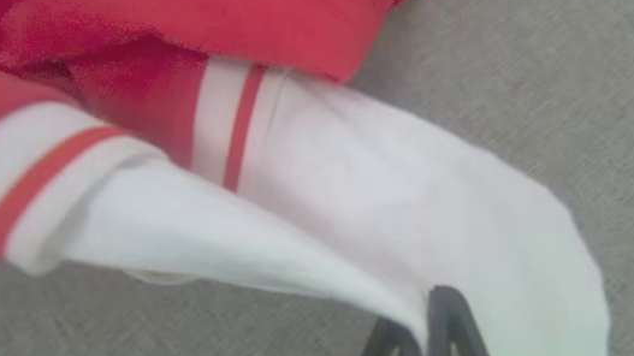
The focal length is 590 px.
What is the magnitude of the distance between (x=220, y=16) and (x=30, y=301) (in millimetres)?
104

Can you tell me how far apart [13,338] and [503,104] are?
0.549ft

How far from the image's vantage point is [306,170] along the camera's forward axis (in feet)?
0.421

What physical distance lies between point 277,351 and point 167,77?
0.082 metres

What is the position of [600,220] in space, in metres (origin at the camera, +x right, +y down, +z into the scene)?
(0.094, 0.014, 0.188)

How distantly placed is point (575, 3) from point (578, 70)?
3.2 cm

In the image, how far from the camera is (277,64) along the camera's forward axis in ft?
0.442

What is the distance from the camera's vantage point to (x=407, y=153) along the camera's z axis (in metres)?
0.128

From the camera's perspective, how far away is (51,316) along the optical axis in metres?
0.180

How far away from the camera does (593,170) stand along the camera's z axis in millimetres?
195

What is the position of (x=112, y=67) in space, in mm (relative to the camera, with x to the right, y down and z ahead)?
(-47, -26, 149)

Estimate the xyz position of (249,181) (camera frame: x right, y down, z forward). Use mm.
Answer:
(-14, 1, 130)

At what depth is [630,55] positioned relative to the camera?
215 mm

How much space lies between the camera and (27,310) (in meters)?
0.181

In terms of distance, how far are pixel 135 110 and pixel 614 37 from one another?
176 millimetres

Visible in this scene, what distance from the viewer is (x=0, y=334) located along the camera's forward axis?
180 mm

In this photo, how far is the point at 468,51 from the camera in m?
0.210
